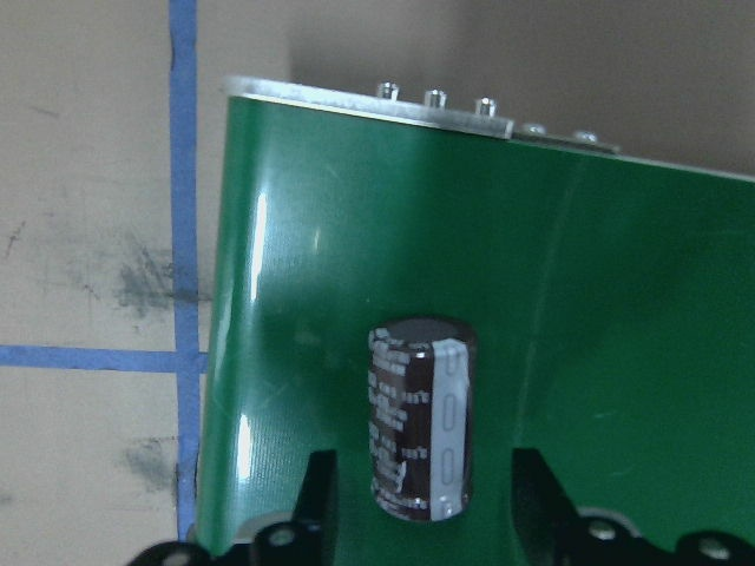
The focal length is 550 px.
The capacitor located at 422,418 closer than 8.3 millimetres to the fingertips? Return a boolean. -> False
